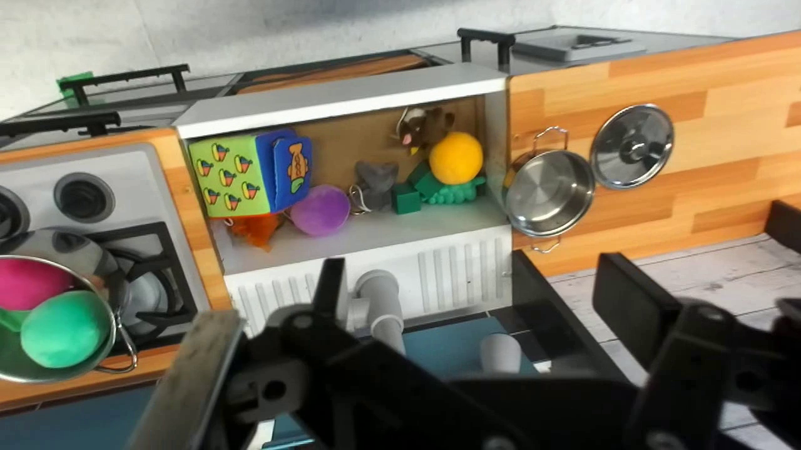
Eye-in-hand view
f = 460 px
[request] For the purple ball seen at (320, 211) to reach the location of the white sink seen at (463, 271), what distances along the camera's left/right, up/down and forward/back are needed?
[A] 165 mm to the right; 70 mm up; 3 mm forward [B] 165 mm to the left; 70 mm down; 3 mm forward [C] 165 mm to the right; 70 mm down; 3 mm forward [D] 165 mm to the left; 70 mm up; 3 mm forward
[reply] [C]
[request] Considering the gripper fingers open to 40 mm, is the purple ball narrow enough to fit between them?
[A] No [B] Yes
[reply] [A]
